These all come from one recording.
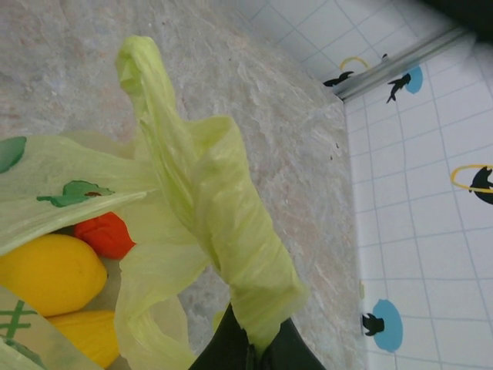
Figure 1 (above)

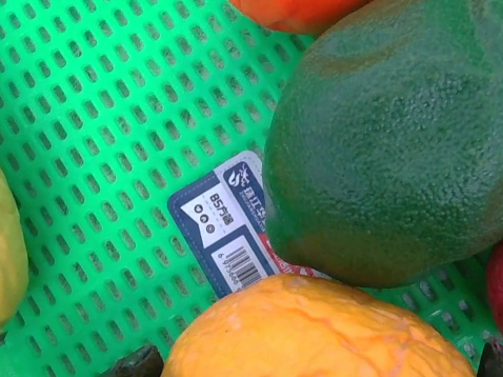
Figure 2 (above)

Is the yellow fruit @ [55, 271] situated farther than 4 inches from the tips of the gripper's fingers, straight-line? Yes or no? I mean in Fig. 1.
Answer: Yes
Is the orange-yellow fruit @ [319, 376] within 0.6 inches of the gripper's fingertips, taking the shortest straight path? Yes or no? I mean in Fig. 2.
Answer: No
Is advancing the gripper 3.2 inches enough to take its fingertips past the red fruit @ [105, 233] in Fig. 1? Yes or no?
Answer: No
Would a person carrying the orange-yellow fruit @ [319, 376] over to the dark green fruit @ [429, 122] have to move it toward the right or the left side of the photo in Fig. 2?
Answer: Right
